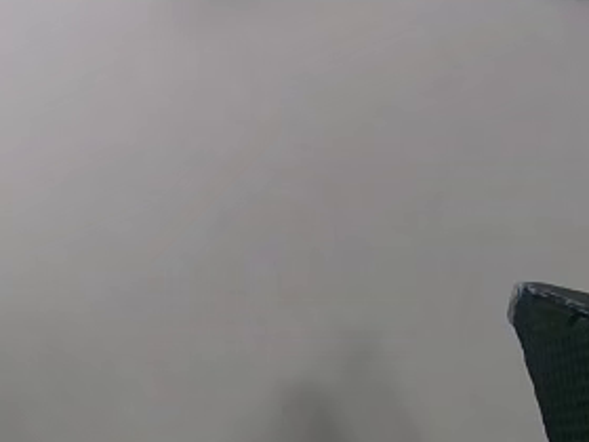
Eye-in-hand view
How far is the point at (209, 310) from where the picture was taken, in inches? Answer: 5.4 inches
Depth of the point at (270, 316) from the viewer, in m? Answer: 0.137 meters
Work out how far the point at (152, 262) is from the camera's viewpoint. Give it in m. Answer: 0.142 meters
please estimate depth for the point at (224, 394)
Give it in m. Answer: 0.128 meters
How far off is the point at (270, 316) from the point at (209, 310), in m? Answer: 0.010 meters
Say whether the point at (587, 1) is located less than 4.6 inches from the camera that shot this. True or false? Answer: false
